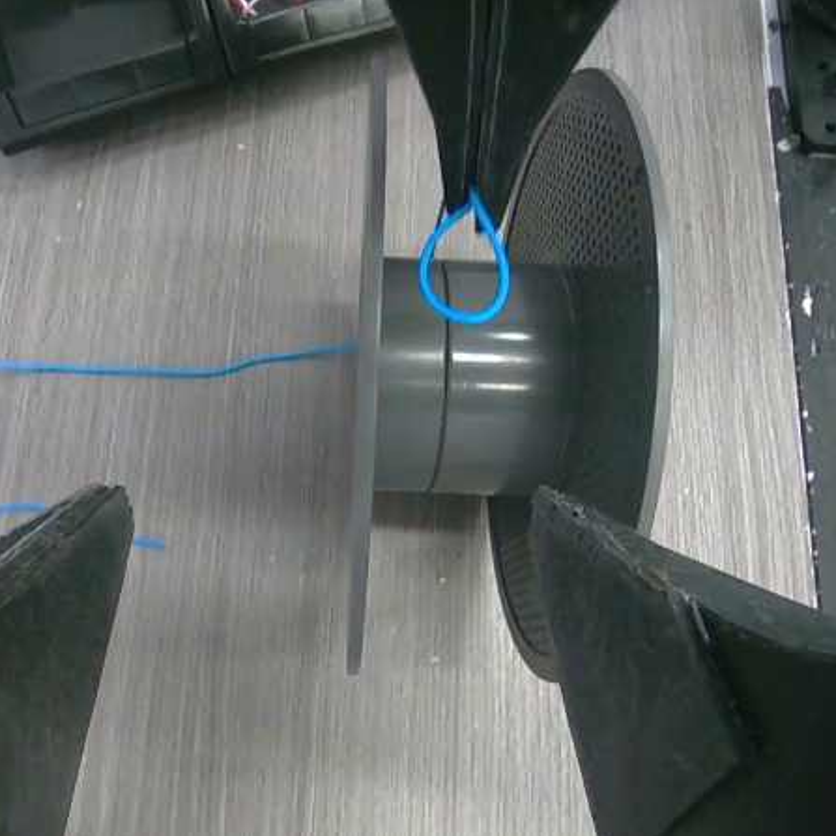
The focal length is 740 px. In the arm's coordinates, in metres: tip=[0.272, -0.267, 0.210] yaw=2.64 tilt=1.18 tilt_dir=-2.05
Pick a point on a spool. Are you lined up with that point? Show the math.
Spool: at (513, 404)
Where the gripper would land if it went straight down: (349, 586)
Error right in the image ≈ 0.052 m
Error up in the image ≈ 0.042 m
Image right, in the arm's axes = (cos(yaw), sin(yaw)) = (cos(2.64), sin(2.64)) = (-0.877, 0.481)
Image up, in the arm's axes = (-sin(yaw), cos(yaw)) = (-0.481, -0.877)
Move = error right × image right + error up × image up = 0.052 × (-0.877, 0.481) + 0.042 × (-0.481, -0.877) = (-0.066, -0.012) m
New position = tip + move = (0.272, -0.267) + (-0.066, -0.012) = (0.206, -0.279) m
Length of the move = √((-0.066)² + (-0.012)²) = 0.067 m
Lined up (within 0.02 m)? 0.067 ≥ 0.02, so no
